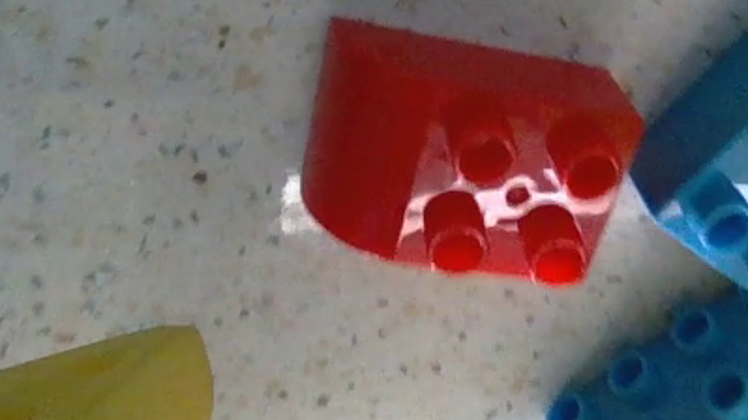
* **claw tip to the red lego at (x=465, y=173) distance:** 3 centimeters.
